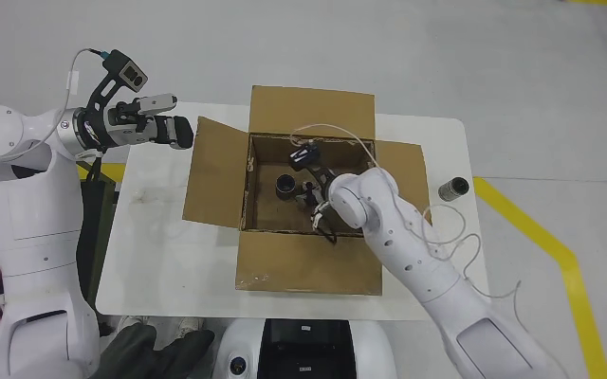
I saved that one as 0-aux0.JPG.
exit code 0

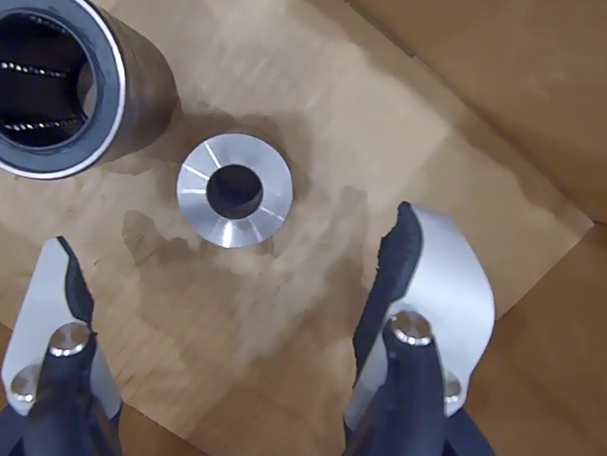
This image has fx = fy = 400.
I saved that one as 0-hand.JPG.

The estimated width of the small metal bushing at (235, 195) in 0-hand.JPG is 37 mm.
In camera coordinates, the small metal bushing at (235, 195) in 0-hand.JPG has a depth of 135 mm.
